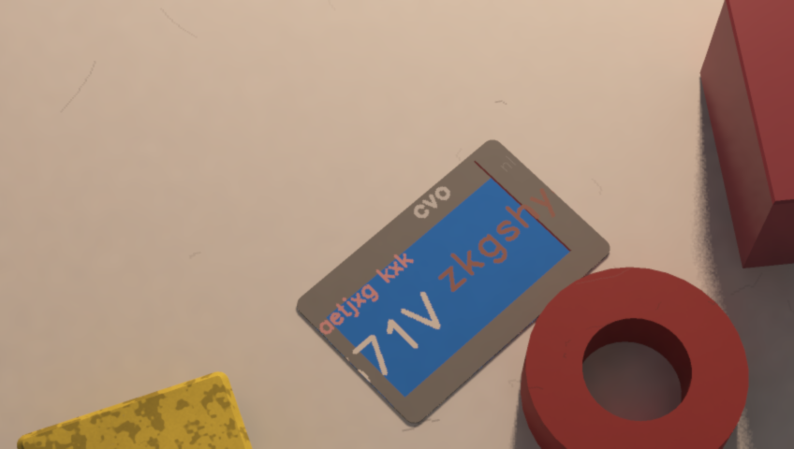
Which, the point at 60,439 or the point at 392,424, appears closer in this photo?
the point at 60,439

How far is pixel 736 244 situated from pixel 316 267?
131mm

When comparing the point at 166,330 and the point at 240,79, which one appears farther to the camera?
the point at 240,79

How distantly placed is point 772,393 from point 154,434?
18.5cm

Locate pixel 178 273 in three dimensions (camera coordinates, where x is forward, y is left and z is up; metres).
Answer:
(0.546, 0.067, -0.015)

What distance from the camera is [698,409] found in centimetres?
51.0

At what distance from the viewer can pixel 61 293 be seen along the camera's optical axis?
0.543 metres

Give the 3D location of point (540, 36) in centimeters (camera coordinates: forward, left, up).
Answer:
(58.5, -4.7, 6.2)

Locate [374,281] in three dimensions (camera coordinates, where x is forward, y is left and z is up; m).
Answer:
(0.545, 0.007, -0.017)

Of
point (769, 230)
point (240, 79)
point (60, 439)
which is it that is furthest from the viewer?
point (240, 79)

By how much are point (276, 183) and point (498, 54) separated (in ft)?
0.283

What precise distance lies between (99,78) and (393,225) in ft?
0.358

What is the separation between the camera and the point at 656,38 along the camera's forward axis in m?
0.585

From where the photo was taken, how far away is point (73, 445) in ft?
1.615

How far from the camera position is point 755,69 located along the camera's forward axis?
52.7 centimetres

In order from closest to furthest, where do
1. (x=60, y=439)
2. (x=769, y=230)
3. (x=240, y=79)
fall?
(x=60, y=439), (x=769, y=230), (x=240, y=79)

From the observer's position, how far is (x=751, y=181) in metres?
0.529

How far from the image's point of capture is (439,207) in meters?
0.557

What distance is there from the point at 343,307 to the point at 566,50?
11.8 centimetres

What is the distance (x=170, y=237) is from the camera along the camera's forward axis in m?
0.552

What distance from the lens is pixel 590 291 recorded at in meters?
0.525

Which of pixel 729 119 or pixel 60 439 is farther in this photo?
pixel 729 119
